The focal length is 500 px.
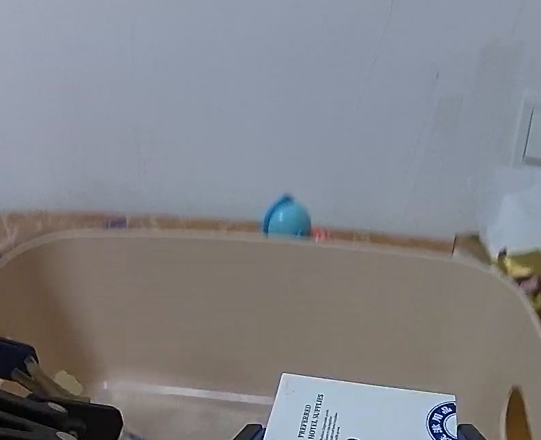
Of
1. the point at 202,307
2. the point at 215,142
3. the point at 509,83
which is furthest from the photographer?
the point at 215,142

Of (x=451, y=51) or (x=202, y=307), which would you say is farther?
(x=451, y=51)

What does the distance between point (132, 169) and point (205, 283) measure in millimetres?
359

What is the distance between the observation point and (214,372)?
0.327 m

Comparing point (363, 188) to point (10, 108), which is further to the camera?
point (10, 108)

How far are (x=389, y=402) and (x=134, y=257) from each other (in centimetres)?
21.0

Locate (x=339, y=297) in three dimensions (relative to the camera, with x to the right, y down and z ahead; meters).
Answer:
(0.039, 0.044, 0.284)

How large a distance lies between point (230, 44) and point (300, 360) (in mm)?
353

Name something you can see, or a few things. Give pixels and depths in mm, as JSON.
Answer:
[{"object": "small white box", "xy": [363, 430], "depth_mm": 126}]

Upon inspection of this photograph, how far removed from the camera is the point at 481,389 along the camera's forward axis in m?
0.252

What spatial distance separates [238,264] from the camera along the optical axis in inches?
11.50

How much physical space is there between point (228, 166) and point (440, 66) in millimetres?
253

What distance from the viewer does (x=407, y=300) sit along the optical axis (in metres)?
0.274

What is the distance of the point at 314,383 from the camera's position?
0.143 m

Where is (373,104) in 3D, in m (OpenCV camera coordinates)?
(0.100, -0.119, 0.504)

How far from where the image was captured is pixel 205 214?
613 millimetres

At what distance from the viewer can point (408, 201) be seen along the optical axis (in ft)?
1.750

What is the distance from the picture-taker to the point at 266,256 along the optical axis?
0.286 m
